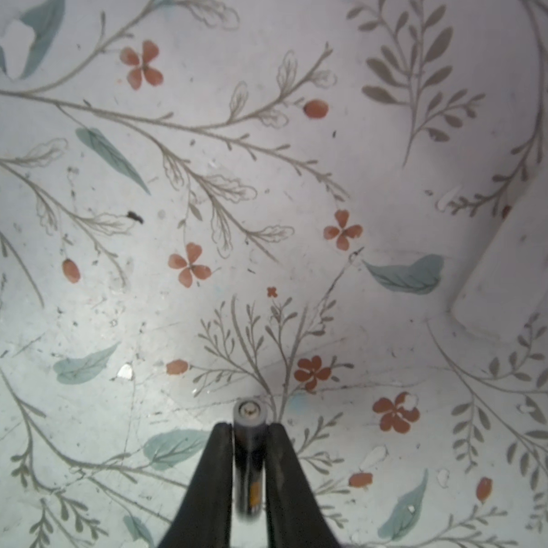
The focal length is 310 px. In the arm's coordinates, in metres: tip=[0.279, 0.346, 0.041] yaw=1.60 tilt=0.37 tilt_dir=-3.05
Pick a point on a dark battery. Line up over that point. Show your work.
Dark battery: at (248, 462)
Spot straight below the gripper: (245, 441)
Offset right in the image ~ 0.001 m
Offset up in the image ~ -0.002 m
Image right, in the arm's axes = (cos(yaw), sin(yaw)) = (cos(1.60), sin(1.60)) = (-0.029, 1.000)
Image up, in the arm's axes = (-sin(yaw), cos(yaw)) = (-1.000, -0.029)
Move = offset right * image right + offset up * image up = 0.001 * (-0.029, 1.000) + (-0.002) * (-1.000, -0.029) = (0.002, 0.001) m
New position = tip + move = (0.279, 0.346) + (0.002, 0.001) = (0.281, 0.347) m
Length of the move = sqrt(0.002**2 + 0.001**2) = 0.002 m
Lined up before the move (within 0.02 m)? 0.002 < 0.02, so yes
